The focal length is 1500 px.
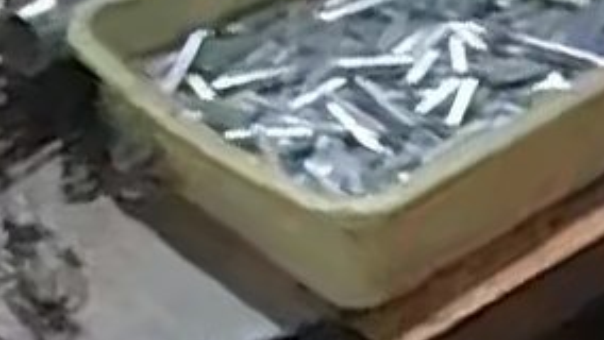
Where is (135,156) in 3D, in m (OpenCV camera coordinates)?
(-0.052, -0.004, 0.467)

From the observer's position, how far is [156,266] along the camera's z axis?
428 millimetres

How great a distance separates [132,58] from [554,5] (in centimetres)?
15.3

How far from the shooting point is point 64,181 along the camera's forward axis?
453 mm

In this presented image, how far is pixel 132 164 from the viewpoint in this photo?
0.469 metres

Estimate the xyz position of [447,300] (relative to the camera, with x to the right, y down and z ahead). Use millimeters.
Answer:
(42, 37, 431)

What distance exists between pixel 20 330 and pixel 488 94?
0.170 metres

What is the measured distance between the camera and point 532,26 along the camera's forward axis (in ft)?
1.690

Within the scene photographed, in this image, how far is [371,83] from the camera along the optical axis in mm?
480

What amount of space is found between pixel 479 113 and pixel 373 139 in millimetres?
38

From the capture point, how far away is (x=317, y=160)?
0.450m

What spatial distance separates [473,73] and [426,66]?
0.051 feet

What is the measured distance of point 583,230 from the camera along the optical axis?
448 mm

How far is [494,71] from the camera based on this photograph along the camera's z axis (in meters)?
0.495

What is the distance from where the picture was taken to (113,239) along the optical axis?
1.426 feet

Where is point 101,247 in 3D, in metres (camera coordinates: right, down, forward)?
(-0.057, 0.022, 0.431)
